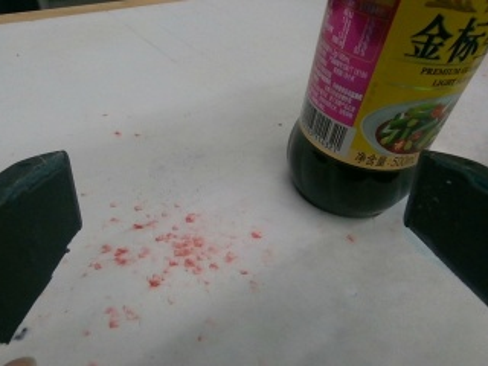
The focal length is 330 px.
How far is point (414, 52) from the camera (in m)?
0.136
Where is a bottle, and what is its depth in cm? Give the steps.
Pixel: (380, 98)
Opposite edges: (316, 45), (444, 120)
Size in the image = √((444 - 316)² + (120 - 45)²) = 148 px
True size ≈ 7.2 cm
Depth = focal length · true size / size in the image = 330 · 7.2 / 148 = 16.1 cm
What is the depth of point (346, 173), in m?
0.181
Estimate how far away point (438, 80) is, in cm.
14.3
